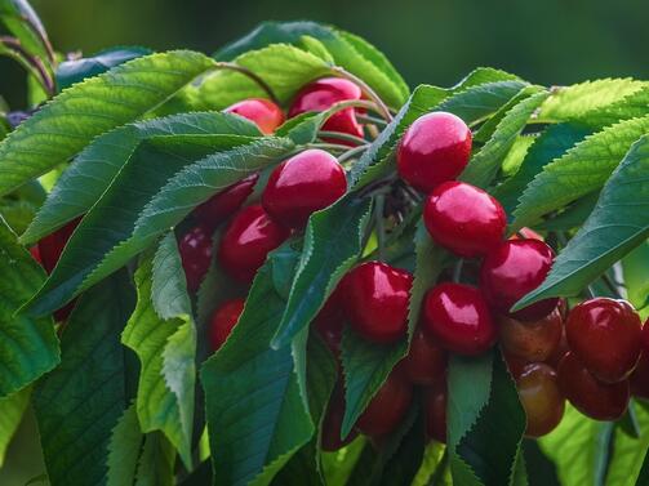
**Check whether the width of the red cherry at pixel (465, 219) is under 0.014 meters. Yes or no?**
no

